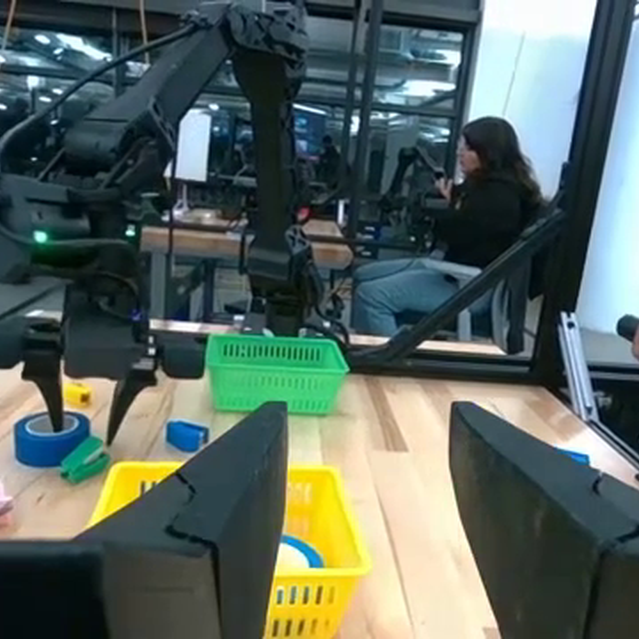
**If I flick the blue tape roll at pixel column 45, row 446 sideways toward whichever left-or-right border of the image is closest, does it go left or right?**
left

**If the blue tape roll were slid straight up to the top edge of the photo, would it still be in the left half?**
yes

